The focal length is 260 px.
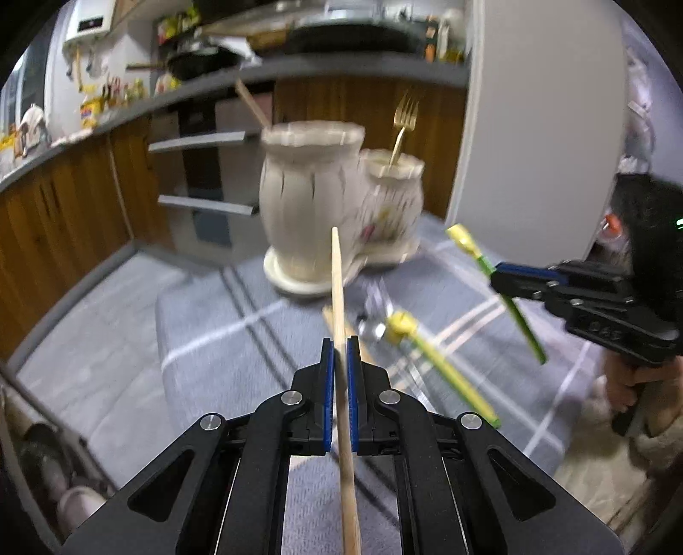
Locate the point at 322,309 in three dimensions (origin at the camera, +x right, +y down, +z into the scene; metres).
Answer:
(-0.018, 0.026, 0.250)

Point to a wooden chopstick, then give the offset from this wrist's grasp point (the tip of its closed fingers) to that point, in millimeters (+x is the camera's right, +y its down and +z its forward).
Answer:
(337,290), offset (-2, -30, 26)

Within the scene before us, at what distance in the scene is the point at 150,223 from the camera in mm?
982

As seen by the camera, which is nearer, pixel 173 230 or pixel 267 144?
pixel 267 144

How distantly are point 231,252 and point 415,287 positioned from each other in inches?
30.17

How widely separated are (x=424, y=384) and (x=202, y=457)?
0.18 m

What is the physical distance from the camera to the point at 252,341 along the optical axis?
21.4 cm

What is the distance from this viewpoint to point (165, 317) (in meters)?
0.23

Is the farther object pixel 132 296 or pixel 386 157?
pixel 132 296

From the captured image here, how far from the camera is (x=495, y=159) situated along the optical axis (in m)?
0.33

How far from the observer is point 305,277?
24.6 centimetres

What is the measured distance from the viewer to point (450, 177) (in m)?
0.48

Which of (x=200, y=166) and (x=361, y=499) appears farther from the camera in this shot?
(x=200, y=166)

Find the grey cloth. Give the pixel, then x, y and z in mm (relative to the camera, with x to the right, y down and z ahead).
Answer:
(239, 354), at (-85, 61, 202)

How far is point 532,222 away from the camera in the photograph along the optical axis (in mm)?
340

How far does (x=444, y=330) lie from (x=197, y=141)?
76.7cm

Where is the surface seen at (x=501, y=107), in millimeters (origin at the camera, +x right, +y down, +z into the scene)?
(246, -268, 281)

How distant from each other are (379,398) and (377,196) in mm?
199

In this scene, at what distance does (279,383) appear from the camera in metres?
0.18
